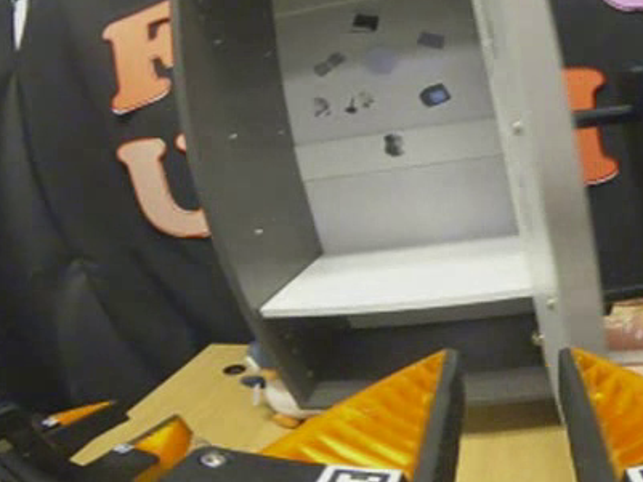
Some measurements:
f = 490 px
How far does the spot at (273,287) lie from the point of view of this shot?

It's about 78.1 centimetres away.

Can you measure the spot at (321,377) to the spot at (273,287)?

My estimate is 20.8 centimetres.

what is distance between the spot at (465,170) and the spot at (169,260)

They're about 81.9 centimetres apart.

Give the depth of the spot at (424,116) relative to the camera.

The spot at (424,116) sits about 85.7 centimetres away.

What's the camera depth reading for the spot at (355,106)?

88.6 centimetres from the camera.

What distance is the spot at (465,170) from the camera at?

It's 86.7 centimetres away.

How far is the spot at (355,106) from the spot at (424,116)?

Roughly 13.4 centimetres in a straight line.

how far away is the spot at (321,377) from the camera in this shot

Around 83.8 centimetres.

